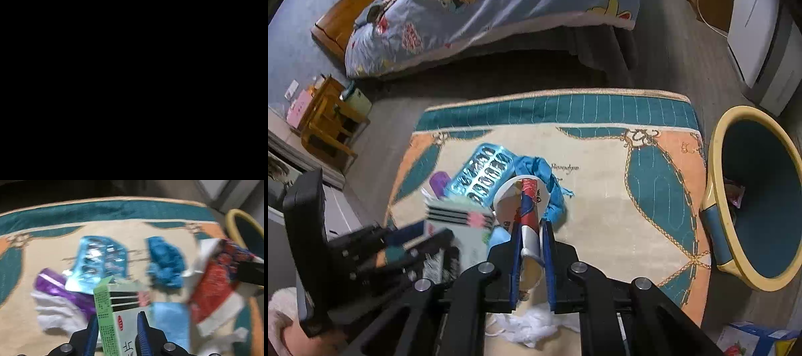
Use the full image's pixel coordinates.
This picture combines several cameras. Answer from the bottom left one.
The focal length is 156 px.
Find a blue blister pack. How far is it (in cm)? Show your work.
Location: (101, 261)
Edges: (74, 260), (128, 271)
Span in the image = √((128 - 74)² + (271 - 260)²) = 55 px
Physical span ≈ 7.0 cm
Depth = focal length × physical span / span in the image = 156 × 7.0 / 55 = 19.9 cm
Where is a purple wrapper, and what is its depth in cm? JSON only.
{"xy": [60, 287], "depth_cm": 16.1}
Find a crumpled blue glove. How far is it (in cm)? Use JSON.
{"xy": [165, 264], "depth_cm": 19.2}
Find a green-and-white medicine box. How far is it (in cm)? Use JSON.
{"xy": [119, 353], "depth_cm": 9.6}
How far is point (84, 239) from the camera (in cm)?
20.3
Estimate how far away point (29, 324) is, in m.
0.16
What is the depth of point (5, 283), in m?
0.18
